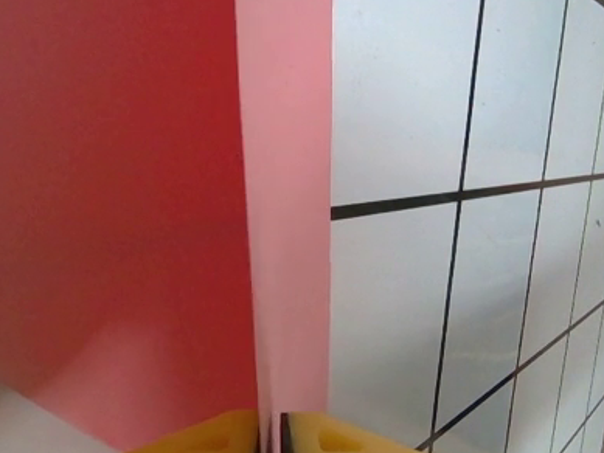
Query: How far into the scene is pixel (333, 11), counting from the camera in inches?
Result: Pixel (333, 11) is at a depth of 6.1 in.
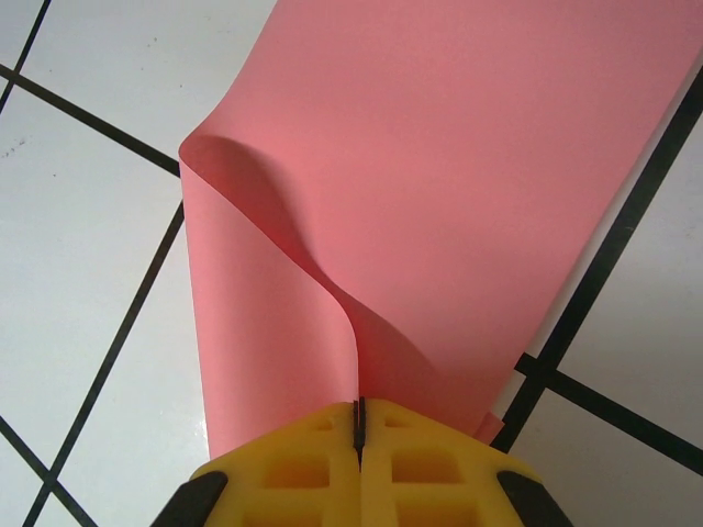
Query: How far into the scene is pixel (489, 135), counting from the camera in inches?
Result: Pixel (489, 135) is at a depth of 3.7 in.
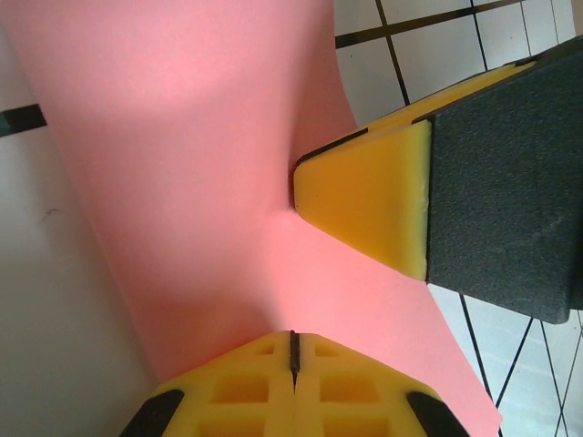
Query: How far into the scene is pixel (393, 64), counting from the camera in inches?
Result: Pixel (393, 64) is at a depth of 5.7 in.
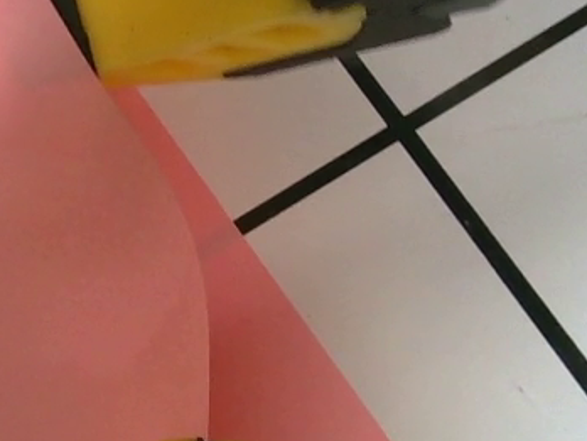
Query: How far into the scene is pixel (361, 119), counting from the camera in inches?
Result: Pixel (361, 119) is at a depth of 5.6 in.
